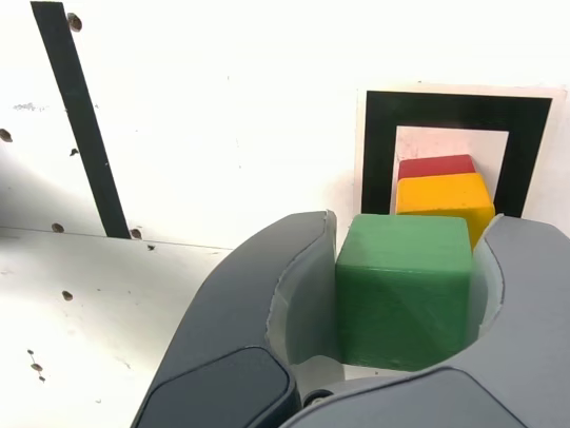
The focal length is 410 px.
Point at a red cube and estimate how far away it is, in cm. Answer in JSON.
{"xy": [434, 167], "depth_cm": 21.9}
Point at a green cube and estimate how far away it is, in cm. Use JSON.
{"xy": [404, 291], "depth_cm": 11.8}
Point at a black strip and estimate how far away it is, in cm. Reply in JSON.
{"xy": [79, 116], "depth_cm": 26.0}
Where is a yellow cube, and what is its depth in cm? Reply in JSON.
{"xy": [447, 197], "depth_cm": 17.7}
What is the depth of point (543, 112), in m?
0.216
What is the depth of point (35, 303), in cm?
35.6
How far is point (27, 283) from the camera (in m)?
0.345
